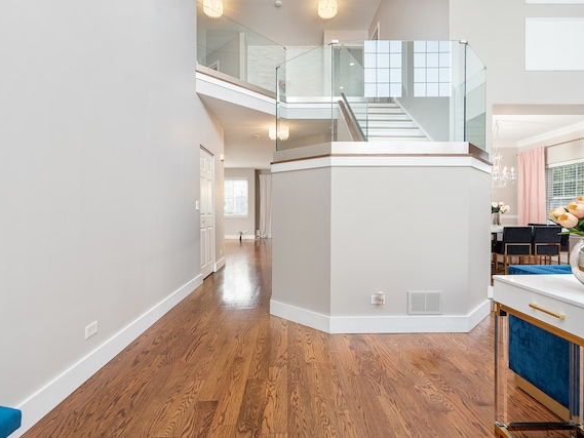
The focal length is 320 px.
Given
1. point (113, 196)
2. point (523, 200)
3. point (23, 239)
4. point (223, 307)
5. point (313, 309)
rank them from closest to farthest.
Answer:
point (23, 239), point (113, 196), point (313, 309), point (223, 307), point (523, 200)

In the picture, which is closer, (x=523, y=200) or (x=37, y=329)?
(x=37, y=329)

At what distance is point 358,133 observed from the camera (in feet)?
10.6

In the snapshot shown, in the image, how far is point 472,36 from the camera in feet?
14.2

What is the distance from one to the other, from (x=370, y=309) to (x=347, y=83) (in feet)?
8.05

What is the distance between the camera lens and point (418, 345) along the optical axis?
8.76 feet

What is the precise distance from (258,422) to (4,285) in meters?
1.42

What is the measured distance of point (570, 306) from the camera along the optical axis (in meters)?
1.17

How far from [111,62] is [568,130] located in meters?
9.95

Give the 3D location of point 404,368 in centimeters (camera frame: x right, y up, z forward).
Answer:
(80, -106, 227)

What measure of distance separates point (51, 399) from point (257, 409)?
1167 millimetres

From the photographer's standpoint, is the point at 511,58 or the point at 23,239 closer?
the point at 23,239

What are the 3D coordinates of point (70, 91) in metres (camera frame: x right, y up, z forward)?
(-1.38, 0.80, 2.05)

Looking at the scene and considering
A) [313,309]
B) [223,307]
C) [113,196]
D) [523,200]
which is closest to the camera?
[113,196]

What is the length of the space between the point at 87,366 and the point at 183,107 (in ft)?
10.1

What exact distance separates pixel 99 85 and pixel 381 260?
2645mm

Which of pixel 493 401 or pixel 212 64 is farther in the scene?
pixel 212 64

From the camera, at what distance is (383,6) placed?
7.17 metres

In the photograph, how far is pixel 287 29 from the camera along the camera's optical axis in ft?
27.6

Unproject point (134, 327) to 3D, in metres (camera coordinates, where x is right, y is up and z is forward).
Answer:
(-1.37, -0.95, 2.85)

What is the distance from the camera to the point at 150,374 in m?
2.24

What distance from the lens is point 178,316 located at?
3.48m

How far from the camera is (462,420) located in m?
1.70
